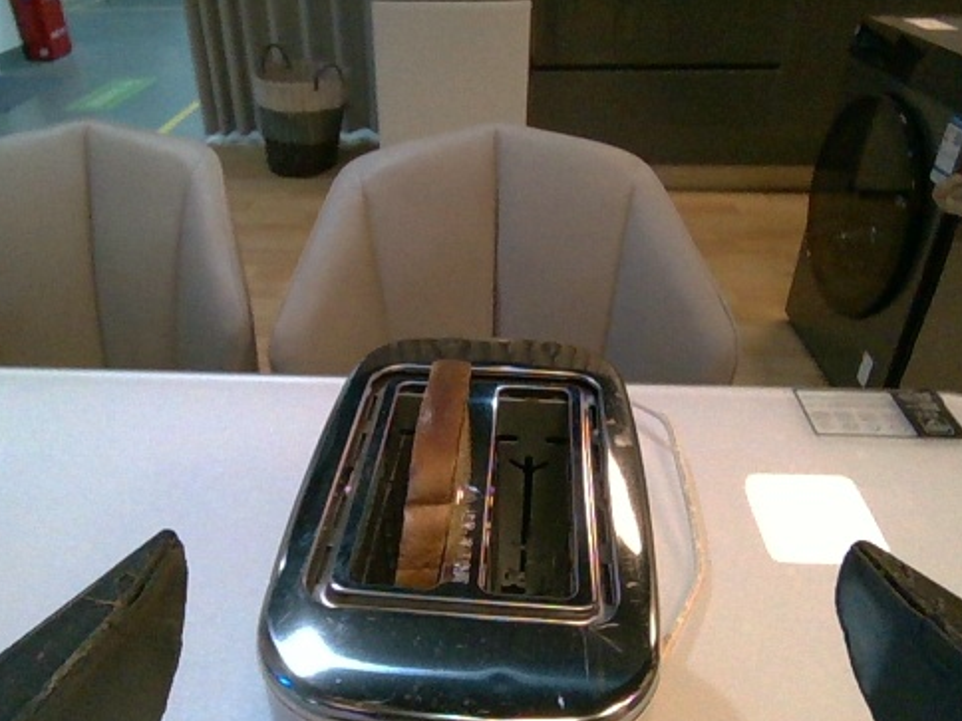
How far is the fingertip position from the toaster at 466,638 (cm)? Answer in a sentence.

The gap between the jaw tips and the toaster at 466,638 is about 20 centimeters.

Please estimate the fingertips' distance from the bread at 442,467. (Unit: cm) Answer in a sentence.

The bread at 442,467 is located 23 centimeters from the end effector's fingertips.

